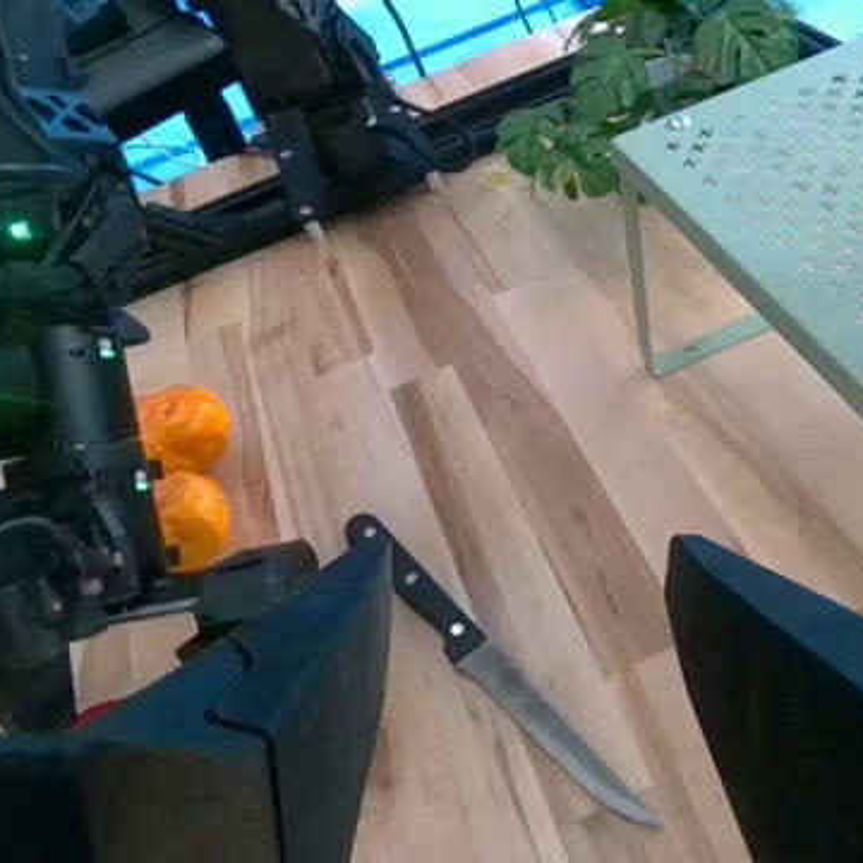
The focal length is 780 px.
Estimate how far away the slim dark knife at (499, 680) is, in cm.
38.3
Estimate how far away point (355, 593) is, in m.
0.09
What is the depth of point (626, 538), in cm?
39.0
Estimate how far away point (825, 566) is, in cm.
35.4
